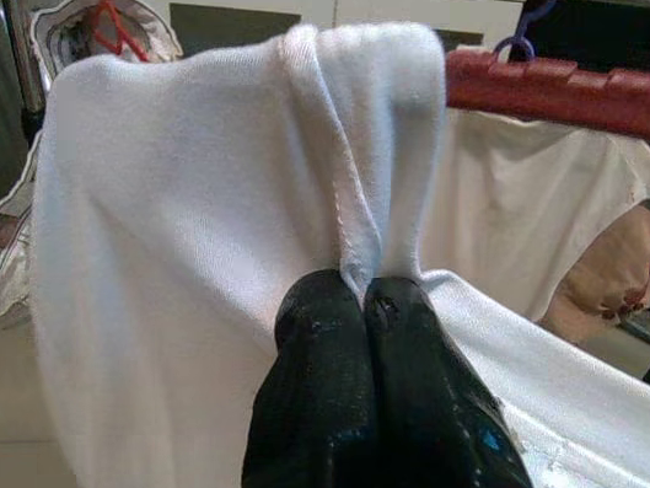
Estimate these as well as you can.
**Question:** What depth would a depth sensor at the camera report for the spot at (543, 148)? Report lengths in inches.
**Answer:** 20.6

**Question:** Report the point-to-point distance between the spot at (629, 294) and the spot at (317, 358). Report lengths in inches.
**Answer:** 21.8

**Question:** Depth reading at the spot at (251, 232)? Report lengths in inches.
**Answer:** 4.0

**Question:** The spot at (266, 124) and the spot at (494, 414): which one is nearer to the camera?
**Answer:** spot at (494, 414)

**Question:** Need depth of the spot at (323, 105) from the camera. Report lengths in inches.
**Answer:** 3.1

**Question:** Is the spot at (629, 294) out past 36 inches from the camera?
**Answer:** nope

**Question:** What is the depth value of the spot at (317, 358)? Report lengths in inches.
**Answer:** 2.6

